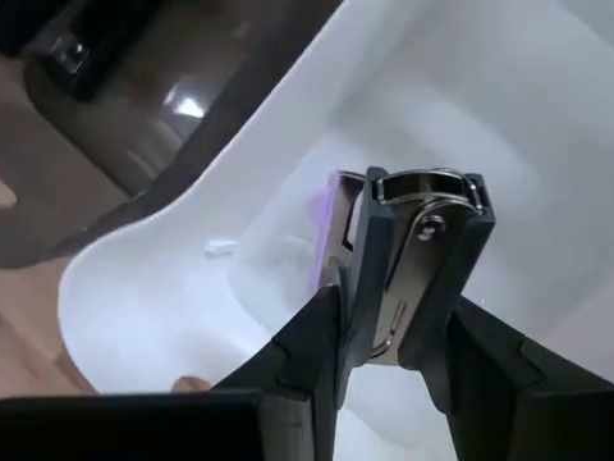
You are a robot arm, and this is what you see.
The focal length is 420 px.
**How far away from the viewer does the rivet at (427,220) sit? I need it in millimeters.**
68

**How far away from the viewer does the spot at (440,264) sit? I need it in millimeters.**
73

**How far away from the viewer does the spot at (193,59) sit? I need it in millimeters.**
195

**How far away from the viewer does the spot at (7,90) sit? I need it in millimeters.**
225

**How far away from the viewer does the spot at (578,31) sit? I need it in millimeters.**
146

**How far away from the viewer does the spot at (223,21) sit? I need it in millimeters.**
190

